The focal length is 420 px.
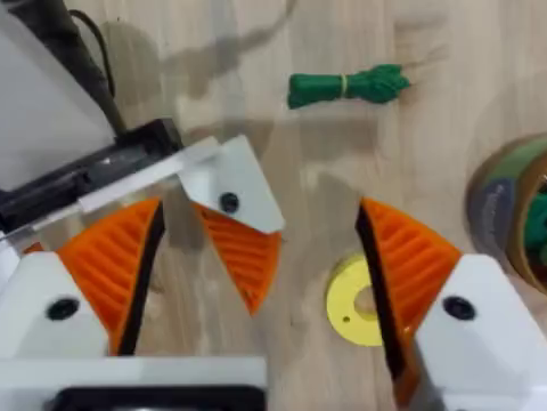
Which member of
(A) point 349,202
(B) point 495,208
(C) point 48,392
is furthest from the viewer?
(A) point 349,202

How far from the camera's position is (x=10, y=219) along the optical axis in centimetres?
20.0

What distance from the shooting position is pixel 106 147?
0.19m

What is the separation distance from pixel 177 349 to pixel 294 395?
0.13 meters

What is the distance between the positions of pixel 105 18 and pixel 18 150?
0.795 ft

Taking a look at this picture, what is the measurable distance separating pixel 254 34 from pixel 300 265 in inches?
8.59

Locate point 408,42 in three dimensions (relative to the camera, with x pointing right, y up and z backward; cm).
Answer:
(12.0, 14.5, -37.5)

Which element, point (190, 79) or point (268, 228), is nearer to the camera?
point (268, 228)

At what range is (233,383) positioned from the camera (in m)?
0.09

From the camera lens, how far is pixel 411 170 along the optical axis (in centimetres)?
39.7

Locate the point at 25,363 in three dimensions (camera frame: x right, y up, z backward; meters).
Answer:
(-0.059, -0.038, -0.097)

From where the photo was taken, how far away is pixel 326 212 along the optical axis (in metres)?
0.40

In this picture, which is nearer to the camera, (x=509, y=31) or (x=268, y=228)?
(x=268, y=228)

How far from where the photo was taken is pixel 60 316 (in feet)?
0.38

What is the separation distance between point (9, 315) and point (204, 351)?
0.33m

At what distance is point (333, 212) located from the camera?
402mm

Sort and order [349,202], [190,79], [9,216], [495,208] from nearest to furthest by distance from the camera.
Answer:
[9,216]
[495,208]
[190,79]
[349,202]

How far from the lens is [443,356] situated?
107 mm

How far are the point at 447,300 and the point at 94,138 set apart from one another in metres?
0.16

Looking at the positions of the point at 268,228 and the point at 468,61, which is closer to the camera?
the point at 268,228

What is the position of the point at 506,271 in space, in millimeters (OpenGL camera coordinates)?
(226, -64, -420)

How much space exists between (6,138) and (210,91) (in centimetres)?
23.4

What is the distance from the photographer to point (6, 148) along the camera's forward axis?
0.16 metres
